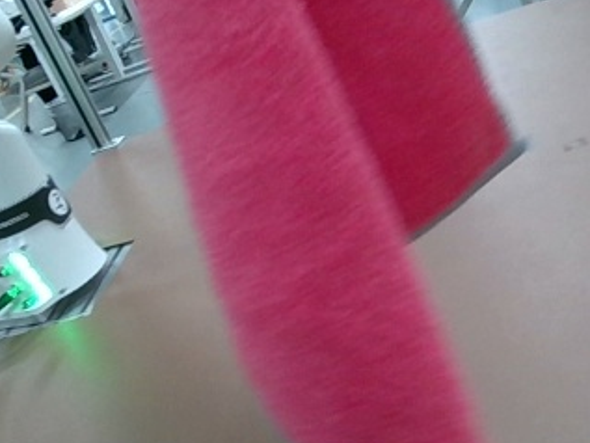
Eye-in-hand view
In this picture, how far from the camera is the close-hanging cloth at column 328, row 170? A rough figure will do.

About 17cm.

